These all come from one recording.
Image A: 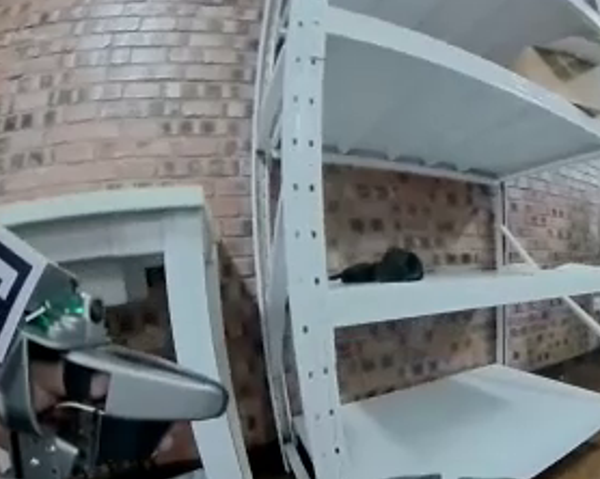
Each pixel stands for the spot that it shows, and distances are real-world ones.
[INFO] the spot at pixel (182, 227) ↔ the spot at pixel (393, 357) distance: 0.900 m
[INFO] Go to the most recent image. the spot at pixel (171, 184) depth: 1.033 m
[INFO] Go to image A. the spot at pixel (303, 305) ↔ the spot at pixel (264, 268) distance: 0.588 m
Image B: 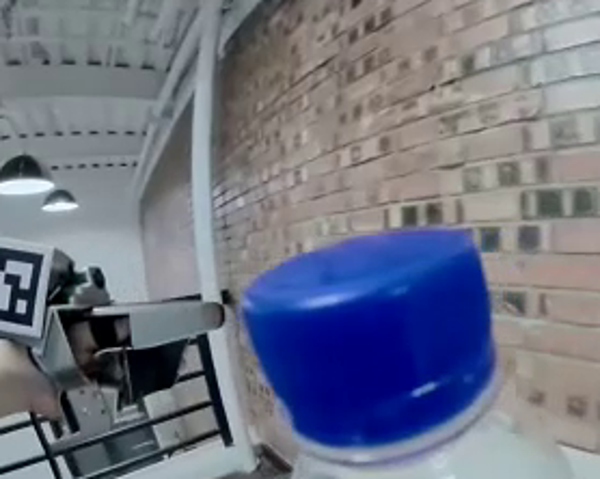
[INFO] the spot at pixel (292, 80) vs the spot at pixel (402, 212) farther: the spot at pixel (292, 80)
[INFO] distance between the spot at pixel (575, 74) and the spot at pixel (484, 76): 0.183 m
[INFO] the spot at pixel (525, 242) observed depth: 0.480 m
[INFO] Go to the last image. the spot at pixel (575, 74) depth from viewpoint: 0.402 m
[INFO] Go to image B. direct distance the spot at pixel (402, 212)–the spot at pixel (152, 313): 0.613 m
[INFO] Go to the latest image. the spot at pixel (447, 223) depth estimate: 0.635 m
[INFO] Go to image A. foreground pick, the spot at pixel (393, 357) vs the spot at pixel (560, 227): the spot at pixel (393, 357)
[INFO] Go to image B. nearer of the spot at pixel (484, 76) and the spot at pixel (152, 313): the spot at pixel (152, 313)
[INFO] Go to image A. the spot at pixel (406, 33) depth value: 0.494 m
